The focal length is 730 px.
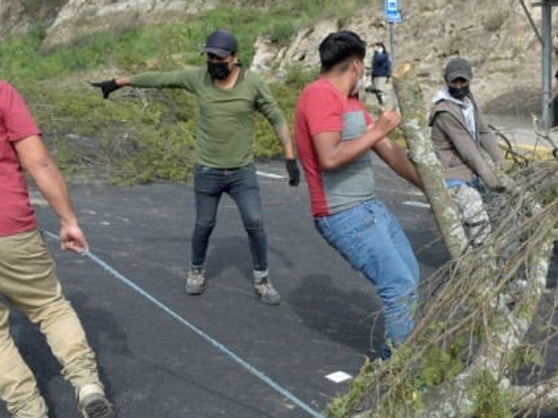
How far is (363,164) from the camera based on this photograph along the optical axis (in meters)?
3.46

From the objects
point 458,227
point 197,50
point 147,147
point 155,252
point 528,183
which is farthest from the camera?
point 197,50

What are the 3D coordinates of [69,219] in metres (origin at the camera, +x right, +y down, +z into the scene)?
(-0.89, 0.04, 3.19)

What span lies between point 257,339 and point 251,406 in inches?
35.6

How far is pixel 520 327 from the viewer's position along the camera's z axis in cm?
266

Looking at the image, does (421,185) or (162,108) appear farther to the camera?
(162,108)

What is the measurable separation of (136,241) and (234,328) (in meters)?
2.44

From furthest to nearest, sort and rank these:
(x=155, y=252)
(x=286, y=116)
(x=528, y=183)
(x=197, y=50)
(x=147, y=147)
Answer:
(x=197, y=50), (x=286, y=116), (x=147, y=147), (x=155, y=252), (x=528, y=183)

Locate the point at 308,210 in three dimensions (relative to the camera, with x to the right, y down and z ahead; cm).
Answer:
(32, 1, 799)

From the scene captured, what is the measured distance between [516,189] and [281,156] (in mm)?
9218

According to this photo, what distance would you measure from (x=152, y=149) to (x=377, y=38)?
11700mm

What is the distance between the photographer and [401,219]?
725 centimetres

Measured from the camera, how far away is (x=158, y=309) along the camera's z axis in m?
4.96

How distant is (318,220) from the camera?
11.5 feet

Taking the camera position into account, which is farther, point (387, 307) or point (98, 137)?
point (98, 137)

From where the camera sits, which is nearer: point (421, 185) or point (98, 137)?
point (421, 185)

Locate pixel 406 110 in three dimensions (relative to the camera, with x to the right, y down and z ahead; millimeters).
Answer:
(518, -400, 2943)

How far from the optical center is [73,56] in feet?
93.2

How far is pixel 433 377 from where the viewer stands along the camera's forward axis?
265cm

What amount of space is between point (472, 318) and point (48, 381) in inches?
96.6

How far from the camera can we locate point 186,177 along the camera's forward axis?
9976mm

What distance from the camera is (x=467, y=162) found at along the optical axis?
14.6 feet

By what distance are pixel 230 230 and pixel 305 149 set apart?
12.3ft
